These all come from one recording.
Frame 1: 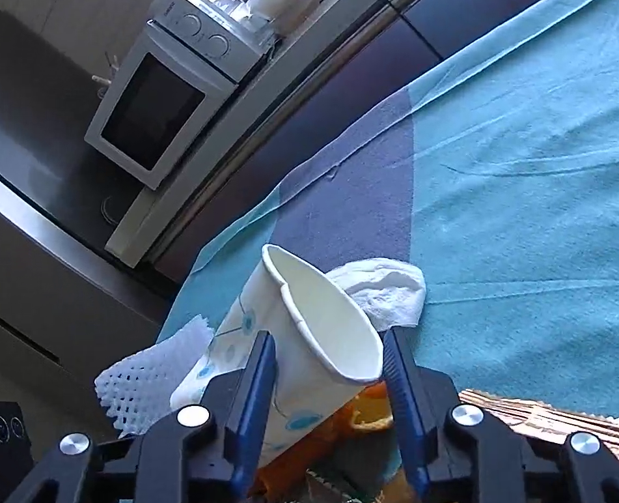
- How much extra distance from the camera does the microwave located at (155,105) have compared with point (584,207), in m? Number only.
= 0.69
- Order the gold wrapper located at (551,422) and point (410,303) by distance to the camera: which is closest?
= gold wrapper located at (551,422)
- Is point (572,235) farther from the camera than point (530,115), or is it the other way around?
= point (530,115)
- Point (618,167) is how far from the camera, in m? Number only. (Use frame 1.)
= 0.12
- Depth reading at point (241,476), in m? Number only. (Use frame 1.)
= 0.07
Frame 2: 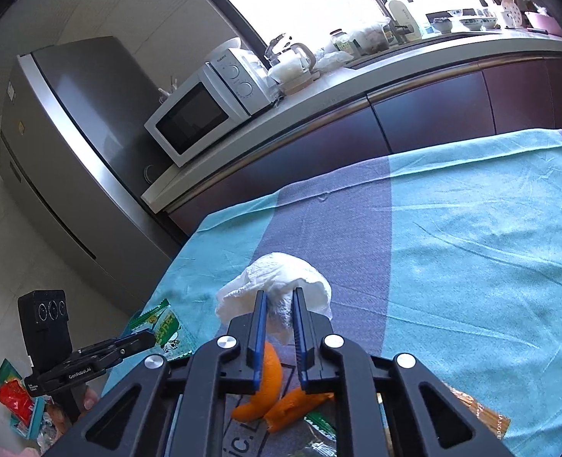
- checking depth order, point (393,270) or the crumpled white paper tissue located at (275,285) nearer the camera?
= crumpled white paper tissue located at (275,285)
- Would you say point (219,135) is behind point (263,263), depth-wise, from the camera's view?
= yep
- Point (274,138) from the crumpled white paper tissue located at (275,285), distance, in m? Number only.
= 0.50
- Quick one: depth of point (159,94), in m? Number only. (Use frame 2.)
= 0.97
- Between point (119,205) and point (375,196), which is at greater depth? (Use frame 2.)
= point (119,205)
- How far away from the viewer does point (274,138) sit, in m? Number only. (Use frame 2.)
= 0.55
